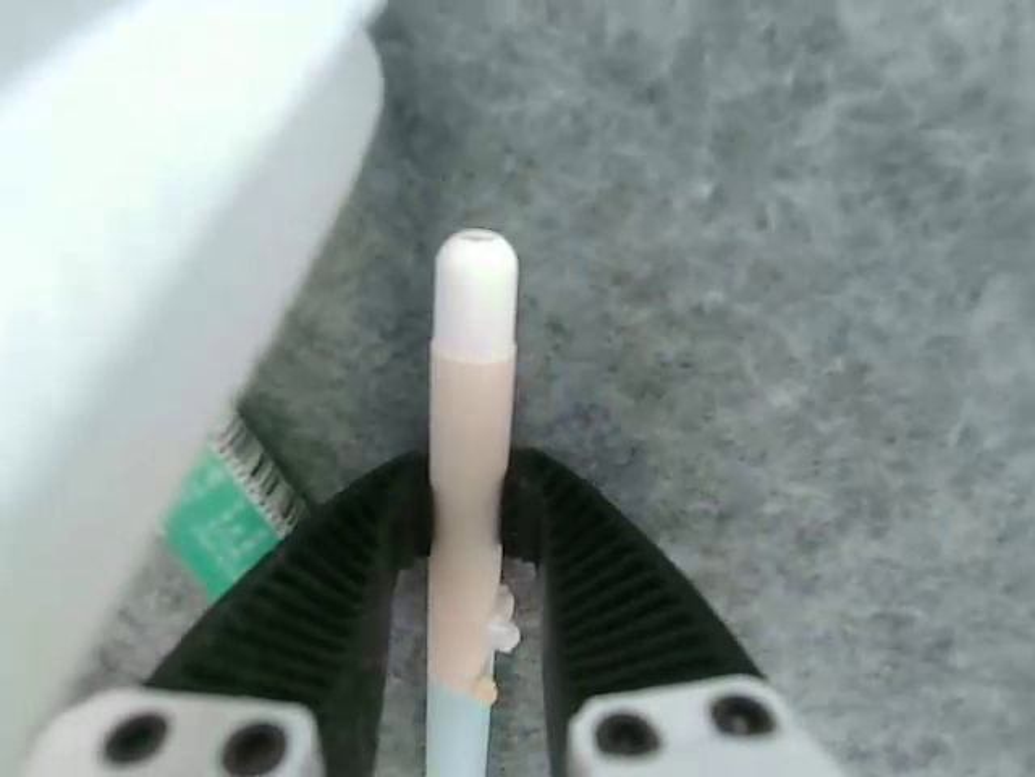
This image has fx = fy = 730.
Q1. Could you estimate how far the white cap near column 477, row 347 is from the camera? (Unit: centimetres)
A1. 10 centimetres

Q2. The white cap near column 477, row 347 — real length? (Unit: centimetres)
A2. 2 centimetres

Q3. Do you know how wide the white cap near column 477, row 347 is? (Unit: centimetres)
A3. 1 centimetre

